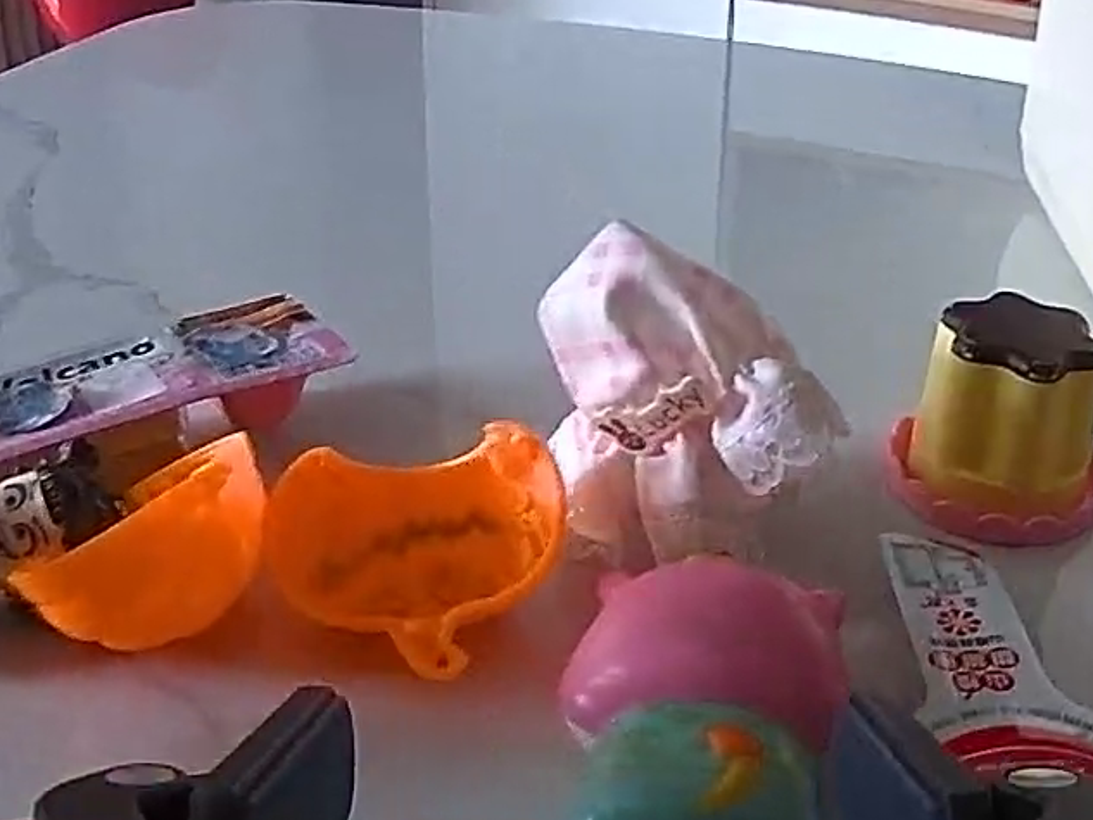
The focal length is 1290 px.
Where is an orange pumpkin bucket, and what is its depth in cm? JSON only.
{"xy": [415, 556], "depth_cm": 24.6}
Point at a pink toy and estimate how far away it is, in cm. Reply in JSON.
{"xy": [712, 627], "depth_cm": 19.5}
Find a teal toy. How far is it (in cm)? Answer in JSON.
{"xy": [693, 807], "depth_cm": 17.8}
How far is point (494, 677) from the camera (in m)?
0.232
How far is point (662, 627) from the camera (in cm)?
19.6
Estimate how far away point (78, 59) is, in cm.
60.6
